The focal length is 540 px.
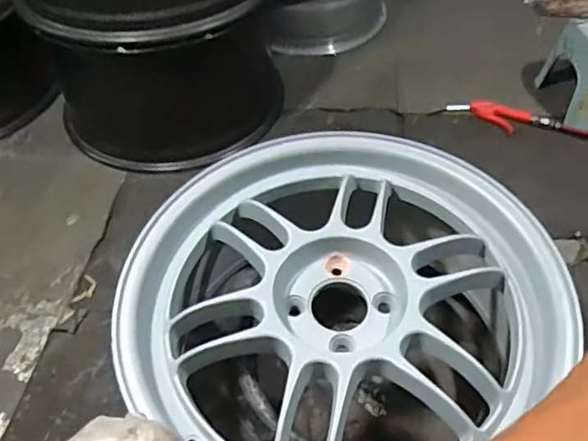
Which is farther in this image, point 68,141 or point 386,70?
point 386,70

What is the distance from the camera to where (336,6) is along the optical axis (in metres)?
1.501

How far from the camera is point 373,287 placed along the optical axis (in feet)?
2.004

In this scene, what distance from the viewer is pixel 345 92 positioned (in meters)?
1.337

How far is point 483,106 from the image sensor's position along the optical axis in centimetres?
129.0

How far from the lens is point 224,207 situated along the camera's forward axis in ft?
2.201

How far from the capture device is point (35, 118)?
4.460 ft

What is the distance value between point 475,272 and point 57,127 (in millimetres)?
1069

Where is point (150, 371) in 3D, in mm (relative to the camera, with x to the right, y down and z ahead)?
(-145, 153, 549)

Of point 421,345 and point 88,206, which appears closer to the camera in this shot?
point 421,345

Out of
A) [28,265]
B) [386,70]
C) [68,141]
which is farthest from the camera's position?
[386,70]

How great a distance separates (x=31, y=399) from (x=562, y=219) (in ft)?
3.646

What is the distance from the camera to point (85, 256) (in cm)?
104.4

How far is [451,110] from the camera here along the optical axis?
4.212 feet

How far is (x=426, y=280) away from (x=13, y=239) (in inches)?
32.73

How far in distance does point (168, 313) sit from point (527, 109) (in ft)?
3.425

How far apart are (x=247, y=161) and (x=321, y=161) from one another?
0.094 meters

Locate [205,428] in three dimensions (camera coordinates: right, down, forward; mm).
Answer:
(-86, 201, 526)

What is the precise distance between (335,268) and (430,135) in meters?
0.732

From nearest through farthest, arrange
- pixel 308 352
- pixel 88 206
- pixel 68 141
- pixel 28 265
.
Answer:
pixel 308 352
pixel 28 265
pixel 88 206
pixel 68 141

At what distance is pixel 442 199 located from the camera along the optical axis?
672 millimetres

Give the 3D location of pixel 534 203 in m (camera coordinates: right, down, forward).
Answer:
(0.546, -0.038, 1.231)
